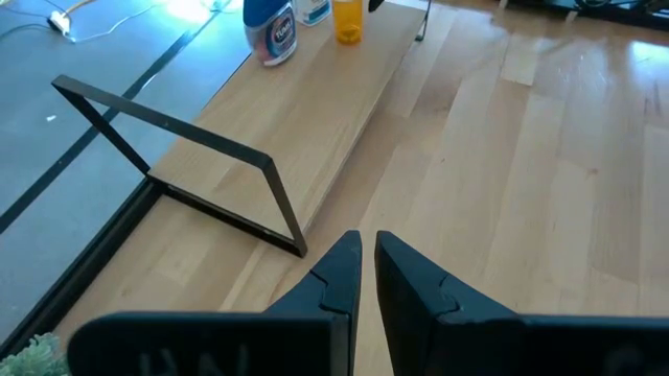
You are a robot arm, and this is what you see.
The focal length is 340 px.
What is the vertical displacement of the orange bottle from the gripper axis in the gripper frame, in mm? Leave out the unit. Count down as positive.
-110
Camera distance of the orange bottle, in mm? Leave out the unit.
475
